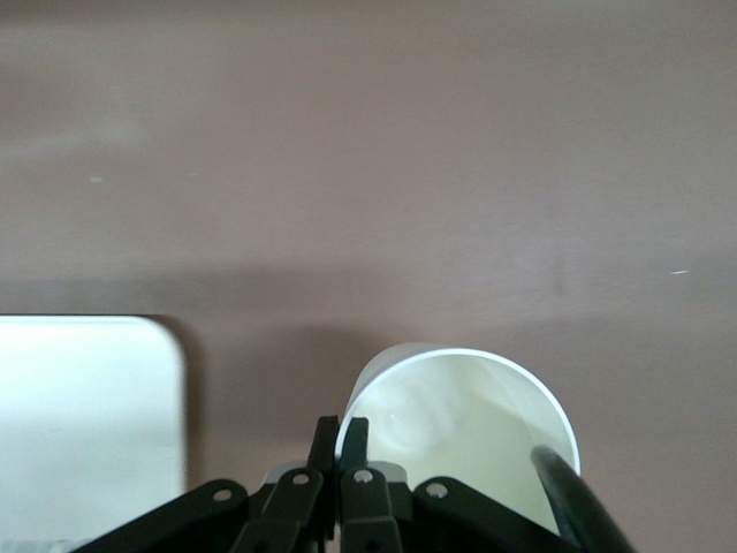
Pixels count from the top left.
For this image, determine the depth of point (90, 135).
0.292 m from the camera.
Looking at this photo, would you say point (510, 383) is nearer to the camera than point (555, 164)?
yep
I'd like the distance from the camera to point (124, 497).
0.286 m or so.
